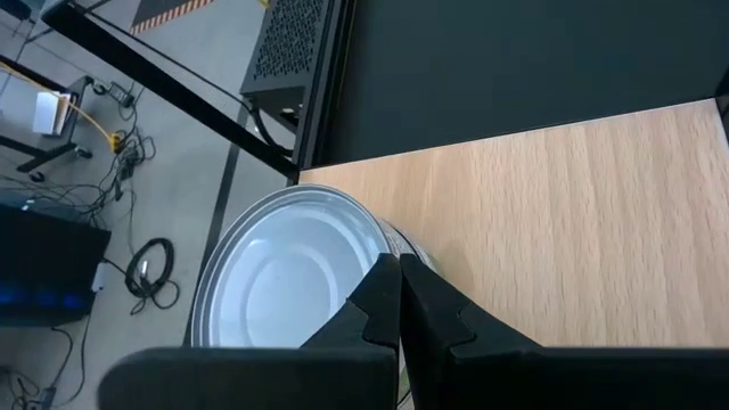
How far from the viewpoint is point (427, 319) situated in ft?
0.24

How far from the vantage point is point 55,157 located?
2.46m

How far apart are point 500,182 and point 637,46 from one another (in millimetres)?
123

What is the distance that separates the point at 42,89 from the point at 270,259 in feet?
11.53

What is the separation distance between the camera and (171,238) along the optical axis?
172.9 centimetres

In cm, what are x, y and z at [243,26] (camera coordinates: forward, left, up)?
(197.3, 66.9, 98.1)

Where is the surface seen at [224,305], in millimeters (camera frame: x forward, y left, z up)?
(140, 54, -37)

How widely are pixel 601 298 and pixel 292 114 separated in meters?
0.86

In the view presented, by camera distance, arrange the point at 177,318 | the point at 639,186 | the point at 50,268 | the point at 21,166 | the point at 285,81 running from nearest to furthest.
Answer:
1. the point at 639,186
2. the point at 285,81
3. the point at 177,318
4. the point at 50,268
5. the point at 21,166

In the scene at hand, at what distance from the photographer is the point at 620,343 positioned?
131mm

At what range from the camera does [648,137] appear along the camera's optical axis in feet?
0.48

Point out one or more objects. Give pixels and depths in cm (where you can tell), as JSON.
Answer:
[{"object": "pale-topped tin", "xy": [285, 273]}, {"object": "shelf", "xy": [570, 228], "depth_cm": 14.9}]

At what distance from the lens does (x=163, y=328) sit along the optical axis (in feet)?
5.17

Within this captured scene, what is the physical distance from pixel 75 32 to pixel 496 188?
172 mm

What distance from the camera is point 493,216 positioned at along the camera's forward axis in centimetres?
16.4

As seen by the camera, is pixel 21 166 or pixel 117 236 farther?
pixel 21 166

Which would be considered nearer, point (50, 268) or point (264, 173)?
point (264, 173)

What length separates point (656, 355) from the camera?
3.4cm
